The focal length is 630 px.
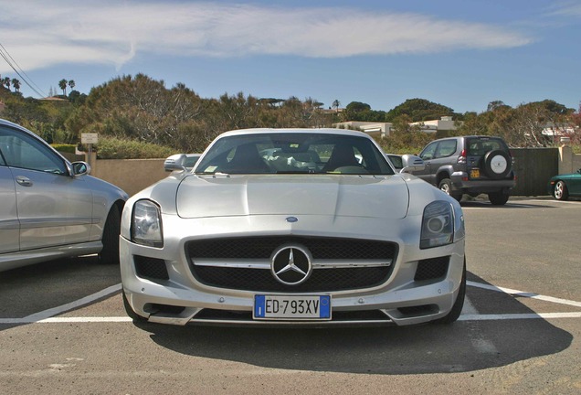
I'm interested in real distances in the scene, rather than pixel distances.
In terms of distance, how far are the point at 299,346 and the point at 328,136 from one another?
7.68 ft

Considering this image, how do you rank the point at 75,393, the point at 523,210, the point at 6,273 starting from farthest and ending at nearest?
1. the point at 523,210
2. the point at 6,273
3. the point at 75,393

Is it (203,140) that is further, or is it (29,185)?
(203,140)

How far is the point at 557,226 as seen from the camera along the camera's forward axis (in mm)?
10398

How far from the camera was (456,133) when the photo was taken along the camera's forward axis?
4897cm

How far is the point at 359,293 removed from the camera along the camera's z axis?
356 centimetres

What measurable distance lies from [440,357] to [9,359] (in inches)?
97.0

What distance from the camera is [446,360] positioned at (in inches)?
141

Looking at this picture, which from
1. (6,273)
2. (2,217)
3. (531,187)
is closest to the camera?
(2,217)

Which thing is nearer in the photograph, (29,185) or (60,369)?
(60,369)

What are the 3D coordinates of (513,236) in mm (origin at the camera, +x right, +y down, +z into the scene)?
(3219, 560, 9148)

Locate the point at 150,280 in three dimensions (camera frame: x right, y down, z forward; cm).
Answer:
(-82, 49, 373)

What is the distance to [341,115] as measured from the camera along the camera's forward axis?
232 feet

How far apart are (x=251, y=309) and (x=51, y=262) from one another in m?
4.26

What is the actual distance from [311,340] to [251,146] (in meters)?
2.04

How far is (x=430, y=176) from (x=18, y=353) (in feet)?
44.6

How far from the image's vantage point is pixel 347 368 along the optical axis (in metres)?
3.46

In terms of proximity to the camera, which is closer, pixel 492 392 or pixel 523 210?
pixel 492 392

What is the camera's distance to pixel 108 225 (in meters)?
6.61

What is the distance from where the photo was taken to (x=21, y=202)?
17.9ft

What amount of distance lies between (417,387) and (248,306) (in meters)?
0.99

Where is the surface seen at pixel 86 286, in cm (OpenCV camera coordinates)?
(-181, 79, 563)

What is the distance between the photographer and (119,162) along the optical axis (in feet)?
65.3
